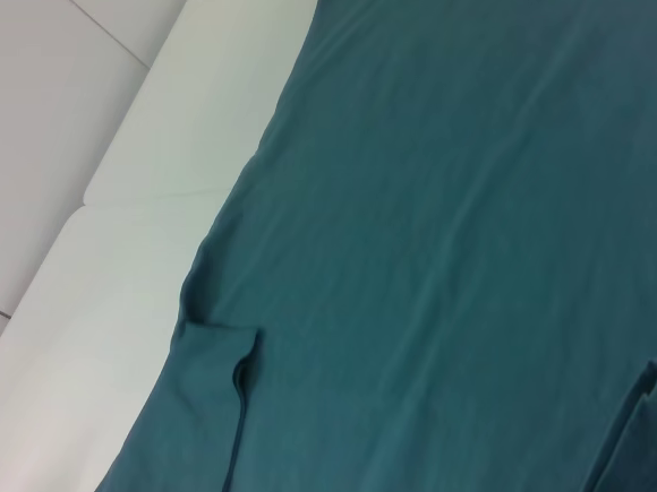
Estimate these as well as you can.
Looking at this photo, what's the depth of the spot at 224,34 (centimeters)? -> About 85.1 centimetres from the camera.
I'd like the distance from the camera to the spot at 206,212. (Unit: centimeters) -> Around 66.1 centimetres.
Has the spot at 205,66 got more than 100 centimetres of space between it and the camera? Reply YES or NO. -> NO
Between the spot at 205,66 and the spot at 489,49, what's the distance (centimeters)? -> That's roughly 42.4 centimetres.
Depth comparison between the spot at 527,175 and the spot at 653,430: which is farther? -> The spot at 527,175 is farther.
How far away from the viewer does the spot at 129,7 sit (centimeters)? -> Roughly 92.6 centimetres.
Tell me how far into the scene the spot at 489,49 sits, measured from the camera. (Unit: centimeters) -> It's about 51.9 centimetres away.
